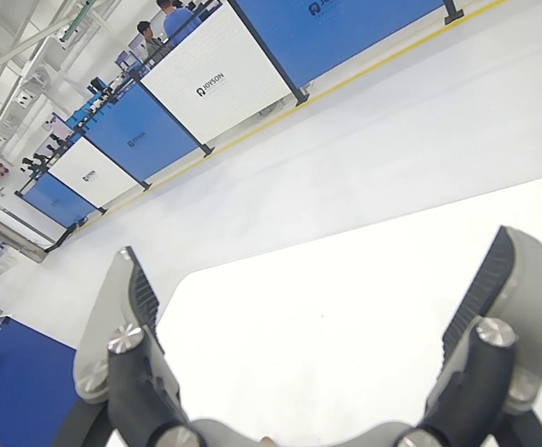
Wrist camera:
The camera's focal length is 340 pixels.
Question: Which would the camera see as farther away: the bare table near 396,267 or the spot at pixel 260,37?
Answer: It's the spot at pixel 260,37.

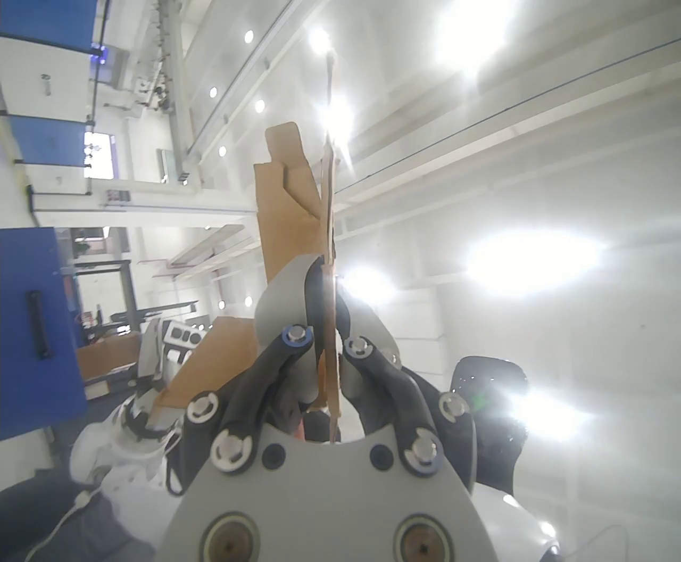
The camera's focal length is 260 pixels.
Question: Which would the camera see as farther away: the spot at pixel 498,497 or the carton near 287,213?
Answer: It's the spot at pixel 498,497.

